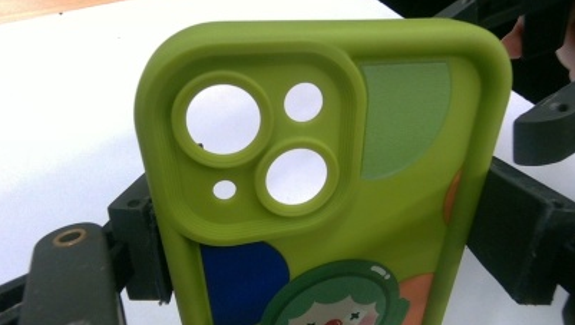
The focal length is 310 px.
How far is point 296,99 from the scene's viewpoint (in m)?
0.30

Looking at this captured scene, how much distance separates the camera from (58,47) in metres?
0.26

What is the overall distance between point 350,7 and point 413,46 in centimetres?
43.7

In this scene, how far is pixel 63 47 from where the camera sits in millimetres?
261

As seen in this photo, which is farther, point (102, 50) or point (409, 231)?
point (102, 50)

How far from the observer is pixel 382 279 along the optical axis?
7.7cm

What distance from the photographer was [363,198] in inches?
2.63

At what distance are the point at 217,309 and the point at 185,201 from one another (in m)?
0.03

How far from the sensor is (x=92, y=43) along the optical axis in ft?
0.89

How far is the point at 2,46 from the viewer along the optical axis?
0.807ft

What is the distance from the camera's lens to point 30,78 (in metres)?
0.24

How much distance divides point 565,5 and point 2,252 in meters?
0.31

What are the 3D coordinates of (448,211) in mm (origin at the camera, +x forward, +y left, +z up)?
(73, -38, -11)

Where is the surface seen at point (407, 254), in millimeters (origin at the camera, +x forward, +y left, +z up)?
(76, -29, -22)

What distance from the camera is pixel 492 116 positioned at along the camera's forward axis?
0.212 ft

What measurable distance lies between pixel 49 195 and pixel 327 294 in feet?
0.64

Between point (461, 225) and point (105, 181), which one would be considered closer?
point (461, 225)

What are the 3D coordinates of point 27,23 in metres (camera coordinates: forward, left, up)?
(0.265, 0.221, 0.119)

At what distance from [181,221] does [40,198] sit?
18.4 cm

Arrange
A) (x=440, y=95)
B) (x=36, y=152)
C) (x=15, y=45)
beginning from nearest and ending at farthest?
(x=440, y=95) → (x=36, y=152) → (x=15, y=45)

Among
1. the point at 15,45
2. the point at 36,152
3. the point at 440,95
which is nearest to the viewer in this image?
the point at 440,95

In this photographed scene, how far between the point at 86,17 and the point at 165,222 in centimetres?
31.4
